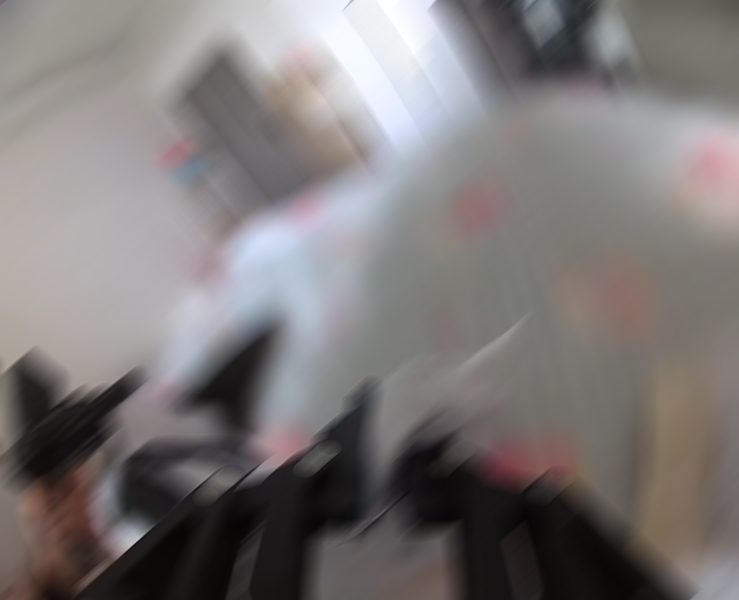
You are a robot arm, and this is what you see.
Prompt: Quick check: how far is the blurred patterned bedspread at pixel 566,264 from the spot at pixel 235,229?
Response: 2.61 meters

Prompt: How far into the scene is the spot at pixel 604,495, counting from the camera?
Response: 0.19 meters

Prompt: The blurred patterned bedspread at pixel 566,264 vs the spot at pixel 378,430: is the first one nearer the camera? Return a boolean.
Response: false

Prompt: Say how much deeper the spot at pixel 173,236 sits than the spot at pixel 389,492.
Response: 2.04 meters

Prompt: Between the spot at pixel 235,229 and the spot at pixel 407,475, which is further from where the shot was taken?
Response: the spot at pixel 235,229

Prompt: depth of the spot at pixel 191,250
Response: 2.23 meters

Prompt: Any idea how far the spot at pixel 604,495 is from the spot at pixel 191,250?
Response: 2.65 meters

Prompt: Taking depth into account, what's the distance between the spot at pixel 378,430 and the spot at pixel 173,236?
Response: 2.57 meters

